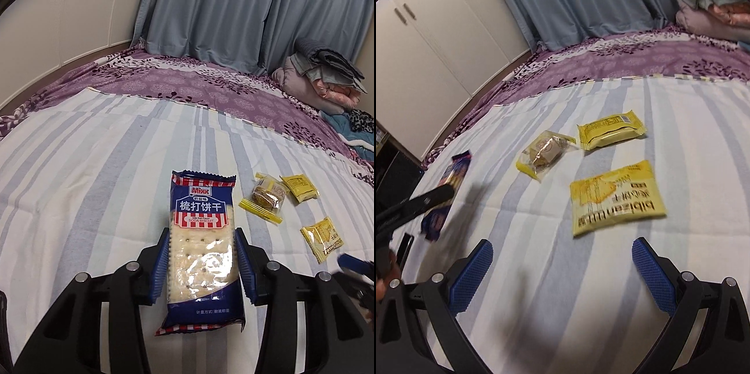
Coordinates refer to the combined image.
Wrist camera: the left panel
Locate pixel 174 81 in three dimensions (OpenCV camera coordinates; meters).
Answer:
(-0.062, -0.461, 0.676)

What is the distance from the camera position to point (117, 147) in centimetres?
25.3

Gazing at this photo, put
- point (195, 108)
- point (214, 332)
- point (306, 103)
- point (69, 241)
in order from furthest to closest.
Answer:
point (306, 103), point (195, 108), point (69, 241), point (214, 332)

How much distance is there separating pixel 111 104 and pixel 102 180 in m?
0.352

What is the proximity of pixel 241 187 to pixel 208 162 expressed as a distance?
0.210 ft

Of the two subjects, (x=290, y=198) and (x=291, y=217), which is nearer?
(x=291, y=217)

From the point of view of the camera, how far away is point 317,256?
0.169m

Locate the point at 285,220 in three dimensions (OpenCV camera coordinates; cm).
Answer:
(12.9, 4.4, 20.4)

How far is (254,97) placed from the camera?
0.738 metres

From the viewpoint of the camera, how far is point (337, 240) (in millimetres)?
176

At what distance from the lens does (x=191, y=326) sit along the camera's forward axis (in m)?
0.076

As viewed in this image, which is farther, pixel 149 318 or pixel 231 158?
pixel 231 158

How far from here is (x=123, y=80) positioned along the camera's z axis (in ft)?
2.011

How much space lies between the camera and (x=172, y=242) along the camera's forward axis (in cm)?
10.8

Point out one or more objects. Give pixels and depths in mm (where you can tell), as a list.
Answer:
- blue blanket (355, 138)
- purple floral bedspread (192, 83): 688 mm
- striped sheet (88, 178): 200 mm

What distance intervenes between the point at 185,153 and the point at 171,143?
0.111 ft

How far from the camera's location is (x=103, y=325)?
0.320 ft

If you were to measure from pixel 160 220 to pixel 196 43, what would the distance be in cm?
134.2
